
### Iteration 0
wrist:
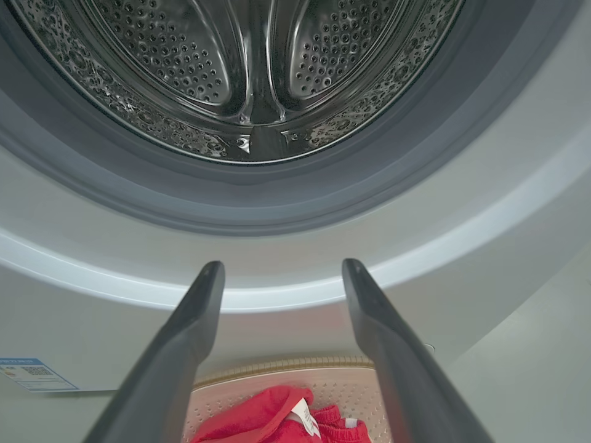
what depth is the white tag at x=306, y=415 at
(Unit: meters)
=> 0.277 meters
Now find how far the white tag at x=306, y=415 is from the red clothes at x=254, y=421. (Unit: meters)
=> 0.048 meters
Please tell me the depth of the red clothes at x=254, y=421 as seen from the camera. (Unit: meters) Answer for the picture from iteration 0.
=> 0.267 meters
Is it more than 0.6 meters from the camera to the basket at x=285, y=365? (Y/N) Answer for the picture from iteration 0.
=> N

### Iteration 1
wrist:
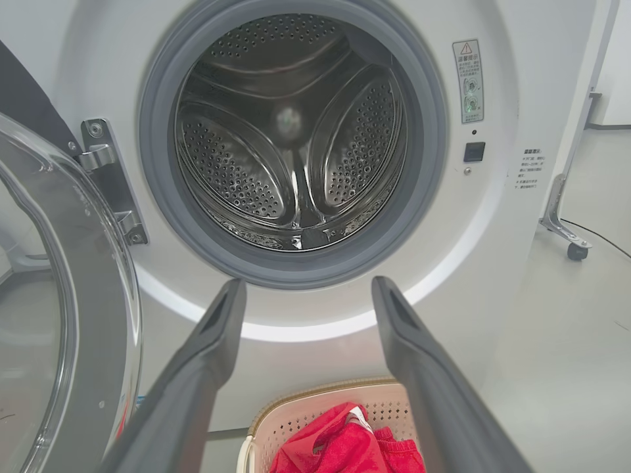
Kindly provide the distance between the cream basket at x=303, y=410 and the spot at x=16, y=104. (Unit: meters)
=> 0.448 meters
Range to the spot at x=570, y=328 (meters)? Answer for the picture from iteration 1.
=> 0.727 meters
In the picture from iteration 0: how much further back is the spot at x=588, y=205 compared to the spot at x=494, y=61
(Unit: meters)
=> 0.056 meters
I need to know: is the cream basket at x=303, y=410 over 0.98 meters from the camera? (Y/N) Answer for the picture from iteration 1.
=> N
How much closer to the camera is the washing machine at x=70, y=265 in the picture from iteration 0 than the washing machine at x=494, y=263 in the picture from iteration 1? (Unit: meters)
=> 0.188 meters
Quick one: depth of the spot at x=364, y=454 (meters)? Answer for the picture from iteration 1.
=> 0.394 meters
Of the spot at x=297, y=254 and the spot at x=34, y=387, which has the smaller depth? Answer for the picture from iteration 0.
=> the spot at x=297, y=254
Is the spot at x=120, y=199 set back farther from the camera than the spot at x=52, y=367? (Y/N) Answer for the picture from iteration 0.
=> N
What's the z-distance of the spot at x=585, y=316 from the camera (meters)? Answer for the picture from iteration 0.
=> 0.564 meters
